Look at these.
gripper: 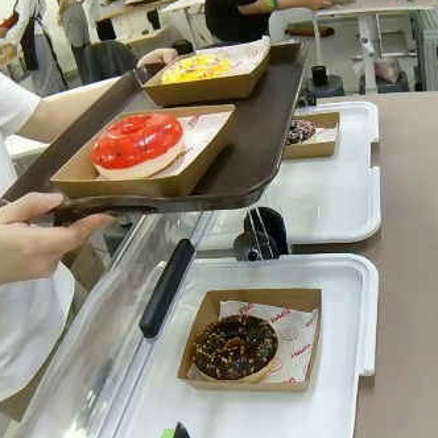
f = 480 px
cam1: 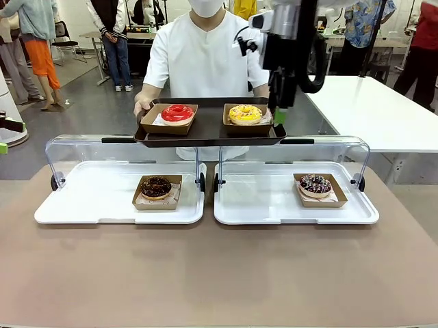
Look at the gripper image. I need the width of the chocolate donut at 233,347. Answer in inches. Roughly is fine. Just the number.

4

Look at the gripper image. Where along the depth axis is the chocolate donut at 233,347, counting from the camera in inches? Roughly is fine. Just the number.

20

